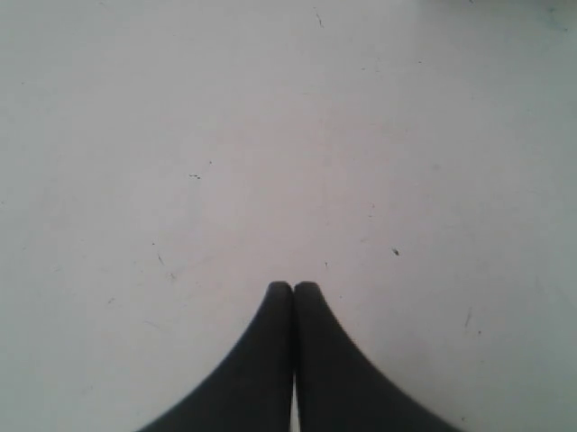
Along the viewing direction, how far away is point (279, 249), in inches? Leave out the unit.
10.3
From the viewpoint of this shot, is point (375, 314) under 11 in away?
Yes.
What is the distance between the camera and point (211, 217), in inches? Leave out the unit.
11.2
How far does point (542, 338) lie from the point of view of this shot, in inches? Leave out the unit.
8.3
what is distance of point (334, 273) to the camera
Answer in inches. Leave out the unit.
9.8
